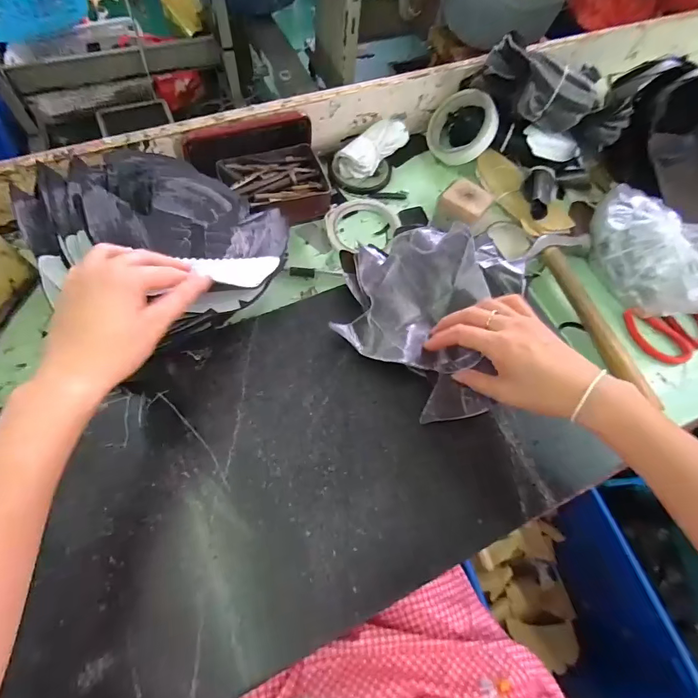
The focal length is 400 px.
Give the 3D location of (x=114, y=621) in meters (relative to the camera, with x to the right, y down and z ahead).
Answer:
(-0.182, 0.211, 0.315)

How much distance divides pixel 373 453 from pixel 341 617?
5.24 inches

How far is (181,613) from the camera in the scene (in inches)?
12.61

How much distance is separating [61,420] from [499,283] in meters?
0.41

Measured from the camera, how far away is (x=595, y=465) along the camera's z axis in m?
0.39

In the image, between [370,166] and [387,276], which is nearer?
[387,276]

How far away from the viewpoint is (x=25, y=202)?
0.38 meters

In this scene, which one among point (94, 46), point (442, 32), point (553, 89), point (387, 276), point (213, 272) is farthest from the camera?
point (94, 46)

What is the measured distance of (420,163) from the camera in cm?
58.8

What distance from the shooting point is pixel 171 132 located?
472mm

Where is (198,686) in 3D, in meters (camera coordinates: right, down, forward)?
(-0.112, 0.251, 0.303)

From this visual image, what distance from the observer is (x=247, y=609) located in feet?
1.07

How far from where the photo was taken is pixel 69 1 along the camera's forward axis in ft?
5.65

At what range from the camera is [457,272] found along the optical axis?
433 millimetres

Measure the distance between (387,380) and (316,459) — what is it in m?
0.11

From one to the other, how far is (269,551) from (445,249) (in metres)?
0.34

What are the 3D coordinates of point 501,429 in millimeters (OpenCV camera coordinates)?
(154, 81, 404)

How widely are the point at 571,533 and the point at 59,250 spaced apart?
0.90m

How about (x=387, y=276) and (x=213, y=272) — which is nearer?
(x=213, y=272)

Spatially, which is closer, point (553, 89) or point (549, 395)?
point (549, 395)

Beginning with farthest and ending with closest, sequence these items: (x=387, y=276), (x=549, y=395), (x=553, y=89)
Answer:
(x=553, y=89) → (x=387, y=276) → (x=549, y=395)

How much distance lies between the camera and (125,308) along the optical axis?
283mm

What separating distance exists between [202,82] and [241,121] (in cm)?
160.2
